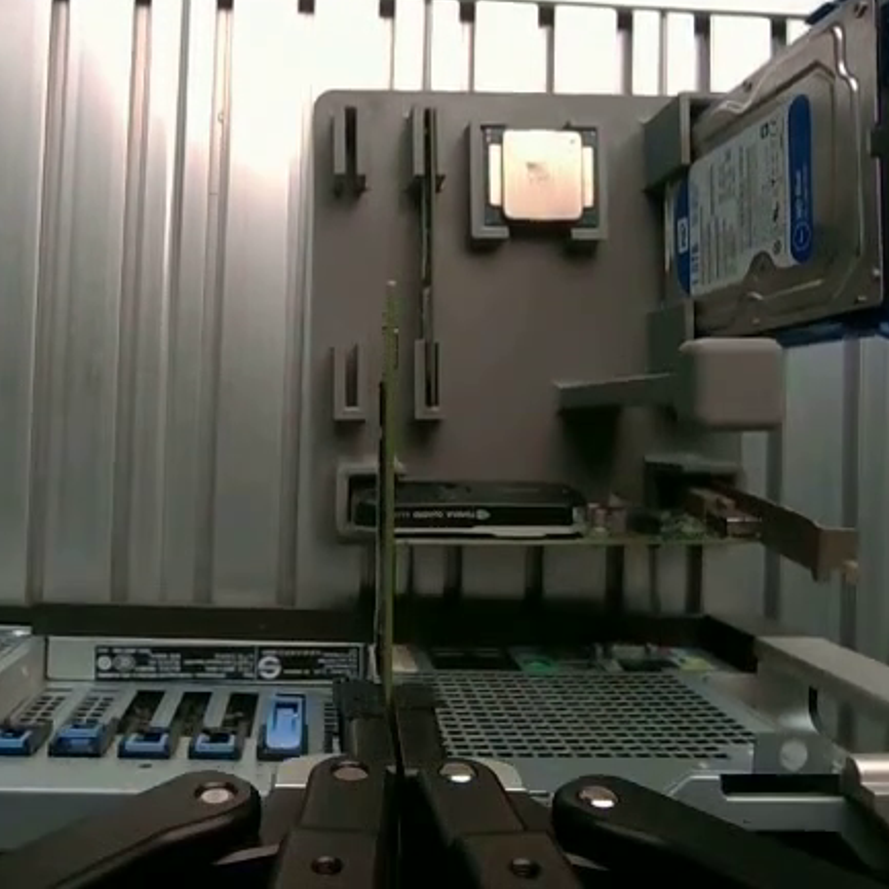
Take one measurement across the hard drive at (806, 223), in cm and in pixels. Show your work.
Actual span ≈ 10.4 cm
Edge pixels: (802, 332), (814, 26)
Apparent span = √((814 − 802)² + (332 − 26)²) = 306 px
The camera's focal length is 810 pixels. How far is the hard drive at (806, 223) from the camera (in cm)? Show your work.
Depth = focal length × actual span ÷ apparent span = 810 × 10.4 ÷ 306 = 27.5 cm
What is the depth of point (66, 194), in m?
0.386
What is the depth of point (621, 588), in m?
0.393
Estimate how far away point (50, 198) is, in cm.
38.6
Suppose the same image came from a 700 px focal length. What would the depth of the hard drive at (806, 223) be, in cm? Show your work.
Depth = focal length × actual span ÷ apparent span = 700 × 10.4 ÷ 306 = 23.8 cm
